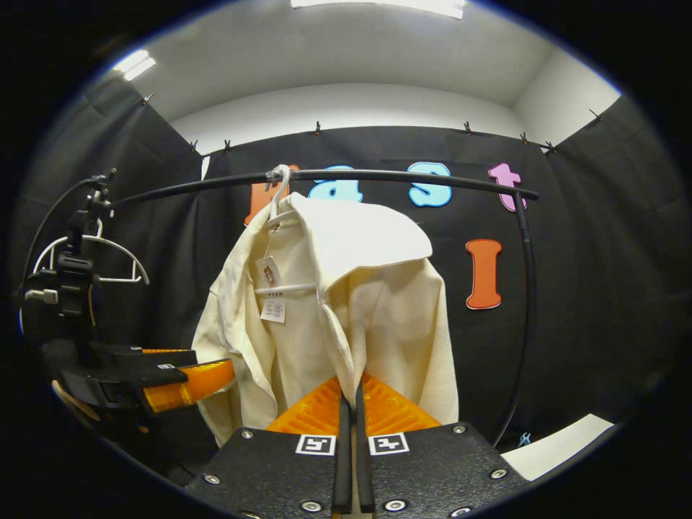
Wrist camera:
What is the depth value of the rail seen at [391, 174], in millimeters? 347 millimeters
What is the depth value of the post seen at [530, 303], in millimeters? 300 millimeters
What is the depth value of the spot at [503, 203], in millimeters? 880 millimeters
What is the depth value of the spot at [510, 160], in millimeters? 944 millimeters
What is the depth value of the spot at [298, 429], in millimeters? 75 millimeters
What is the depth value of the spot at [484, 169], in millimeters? 950 millimeters
